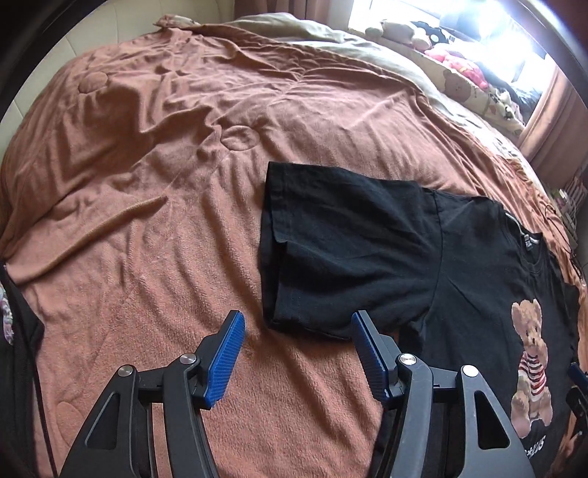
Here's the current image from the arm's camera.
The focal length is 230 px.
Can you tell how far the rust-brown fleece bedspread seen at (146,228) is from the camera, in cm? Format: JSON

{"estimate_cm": 18.8}

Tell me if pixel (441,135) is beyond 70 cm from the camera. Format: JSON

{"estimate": false}

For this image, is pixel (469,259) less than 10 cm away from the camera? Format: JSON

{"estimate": false}

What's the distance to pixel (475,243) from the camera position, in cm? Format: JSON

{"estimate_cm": 23.2}

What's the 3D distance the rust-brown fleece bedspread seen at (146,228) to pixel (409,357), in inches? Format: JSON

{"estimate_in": 9.1}

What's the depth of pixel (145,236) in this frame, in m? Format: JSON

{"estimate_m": 0.183}

